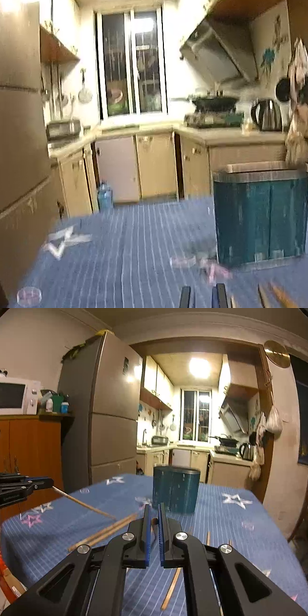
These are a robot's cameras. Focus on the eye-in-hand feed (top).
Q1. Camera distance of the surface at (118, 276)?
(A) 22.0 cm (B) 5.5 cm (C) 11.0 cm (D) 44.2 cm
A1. (D) 44.2 cm

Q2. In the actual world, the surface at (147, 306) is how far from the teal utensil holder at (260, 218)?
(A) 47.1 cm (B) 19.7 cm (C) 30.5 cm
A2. (B) 19.7 cm

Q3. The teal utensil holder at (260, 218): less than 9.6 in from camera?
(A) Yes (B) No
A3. (B) No

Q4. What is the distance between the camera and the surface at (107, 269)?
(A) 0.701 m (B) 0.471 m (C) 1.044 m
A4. (B) 0.471 m

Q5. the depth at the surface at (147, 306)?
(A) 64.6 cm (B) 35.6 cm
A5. (B) 35.6 cm

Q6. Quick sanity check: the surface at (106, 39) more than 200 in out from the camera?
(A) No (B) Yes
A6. (A) No

